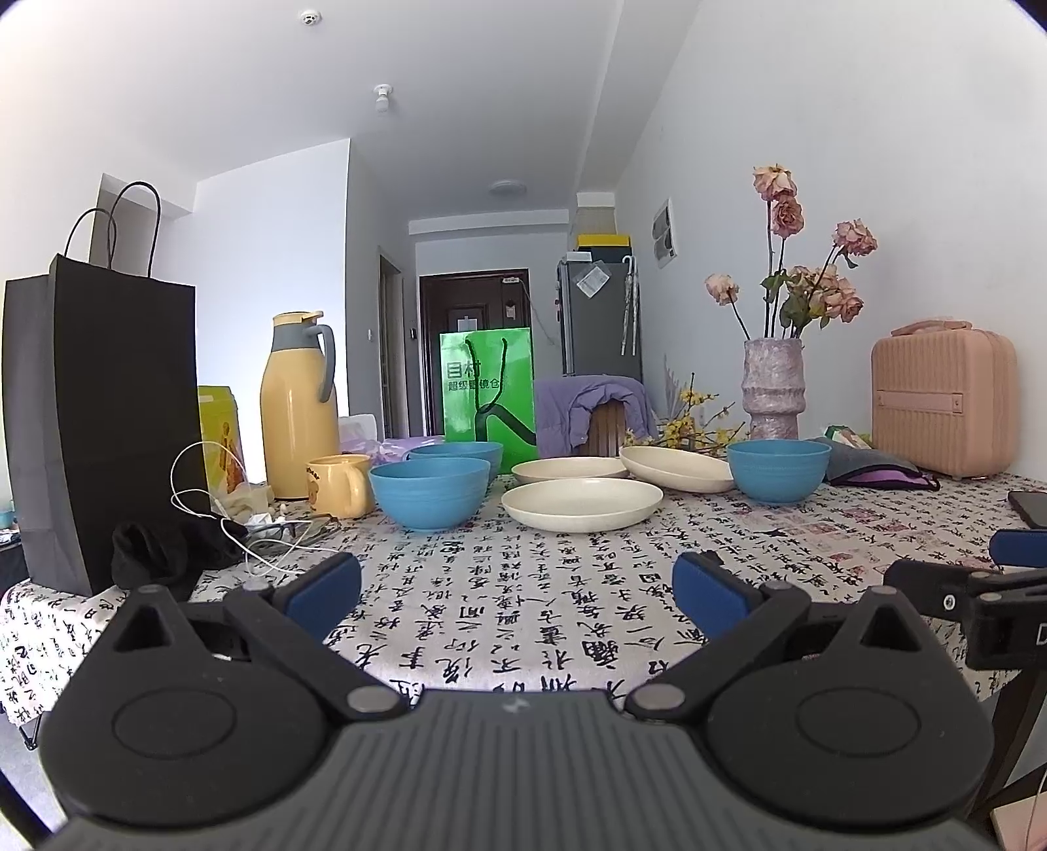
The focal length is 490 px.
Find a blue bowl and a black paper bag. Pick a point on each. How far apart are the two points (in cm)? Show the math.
Blue bowl: at (429, 491), depth: about 50.2 cm
Black paper bag: at (99, 433), depth: about 33.6 cm
Offset across the image: about 31.0 cm
Depth offset = 50.2 - 33.6 = 16.6 cm
Total distance = sqrt(offset across the image^2 + depth offset^2) = sqrt(31.0^2 + 16.6^2) = 35.2 cm
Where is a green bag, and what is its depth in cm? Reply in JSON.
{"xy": [488, 393], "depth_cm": 87.8}
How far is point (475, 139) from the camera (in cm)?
297.8
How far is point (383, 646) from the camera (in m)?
0.282
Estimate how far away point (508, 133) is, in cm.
291.2
